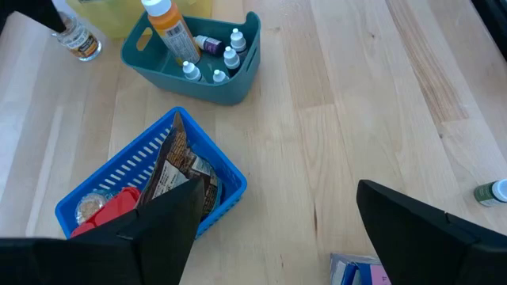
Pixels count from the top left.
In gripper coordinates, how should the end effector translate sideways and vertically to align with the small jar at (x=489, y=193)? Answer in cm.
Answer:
The alignment correction needed for the small jar at (x=489, y=193) in gripper coordinates is 19.1 cm right and 5.8 cm down.
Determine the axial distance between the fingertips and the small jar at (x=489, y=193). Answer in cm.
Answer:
I'd say 9.5 cm.
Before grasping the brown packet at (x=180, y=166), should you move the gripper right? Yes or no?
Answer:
No.
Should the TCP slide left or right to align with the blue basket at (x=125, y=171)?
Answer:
I'm going with left.
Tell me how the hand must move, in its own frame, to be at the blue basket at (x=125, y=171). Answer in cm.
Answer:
You'd move 14.5 cm left, 6.0 cm down and 14.1 cm forward.
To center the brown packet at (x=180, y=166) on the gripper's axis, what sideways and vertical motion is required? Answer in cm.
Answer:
Move 7.2 cm left and 3.2 cm down.
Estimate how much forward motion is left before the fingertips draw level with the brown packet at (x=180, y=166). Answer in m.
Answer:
0.093 m in the pointing direction.
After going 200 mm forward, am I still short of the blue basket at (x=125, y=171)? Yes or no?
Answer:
No.
